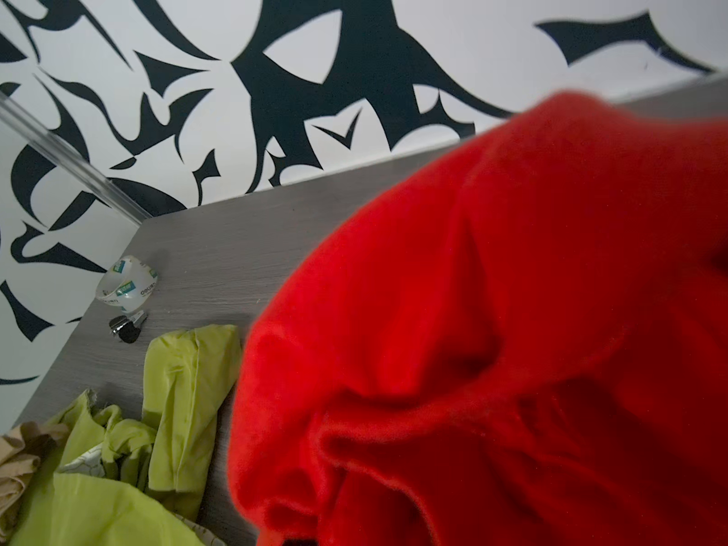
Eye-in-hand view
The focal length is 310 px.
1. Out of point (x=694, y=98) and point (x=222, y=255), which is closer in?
point (x=694, y=98)
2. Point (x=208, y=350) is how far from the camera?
314 mm
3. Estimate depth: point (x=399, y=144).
467 mm
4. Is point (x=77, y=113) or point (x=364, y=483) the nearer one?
point (x=364, y=483)
